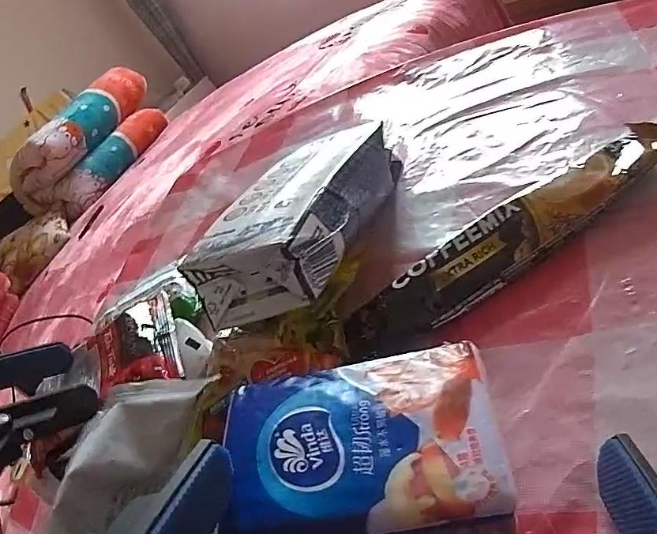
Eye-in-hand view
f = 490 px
[request] How far is pixel [131, 532] from where the picture was taken? No need to be exact. Use a full sentence.
[reply] Looking through the camera, pixel [131, 532] is about 3 in away.
[request] For the log: distance between the dark blue-and-white carton seen at [298, 231] and the blue tissue pack seen at [369, 468]? No need to be exact. Use a full sentence.
[reply] The distance separating the dark blue-and-white carton seen at [298, 231] and the blue tissue pack seen at [369, 468] is roughly 4 in.
[request] How far away does the blue tissue pack seen at [369, 468] sit from the point where this was shot? No need to be exact. Use a full sentence.
[reply] The distance between the lens and the blue tissue pack seen at [369, 468] is 4 in.
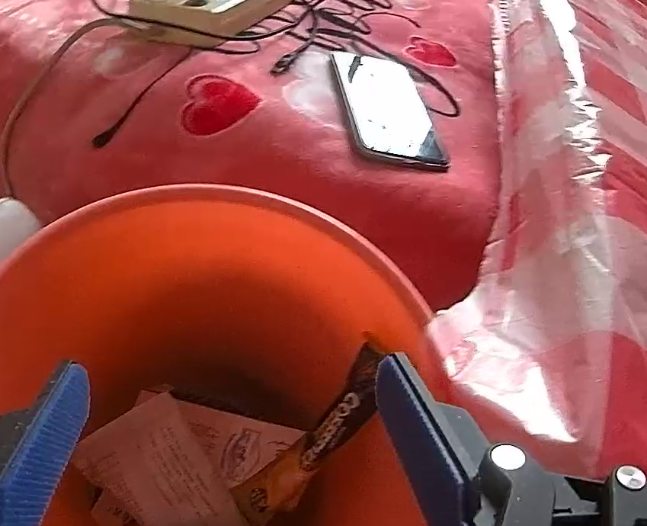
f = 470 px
[request] How far is pixel [549, 0] from where the picture was taken? No need to be exact. Use a full sentence.
[reply] Looking through the camera, pixel [549, 0] is about 13 in away.
[request] For the log: distance between pixel [549, 0] and pixel [469, 303]? No need to be exact. Use a full sentence.
[reply] The distance separating pixel [549, 0] and pixel [469, 303] is roughly 12 in.
[request] How far away does pixel [16, 180] sit from the point where this was shot? No need to be exact. Use a full sentence.
[reply] The distance between the lens and pixel [16, 180] is 13 in.
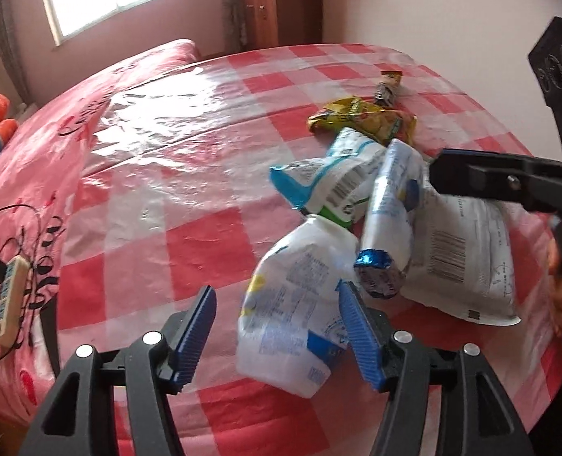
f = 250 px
[request] How far is the flat white pouch seen at [464, 261] from where the picture was taken? No need to be exact. Use a full sentence.
[reply] Looking through the camera, the flat white pouch seen at [464, 261] is about 5 in away.
[request] For the log: distance between the flat white pouch seen at [464, 261] and the checked plastic sheet seen at [159, 143]? No need to be exact. Use a full sentence.
[reply] The distance separating the flat white pouch seen at [464, 261] and the checked plastic sheet seen at [159, 143] is roughly 11 in.
[request] How far away does the checked plastic sheet seen at [159, 143] sit from the point where this was shot? No need to be exact. Use a full sentence.
[reply] The distance between the lens and the checked plastic sheet seen at [159, 143] is 9 in.
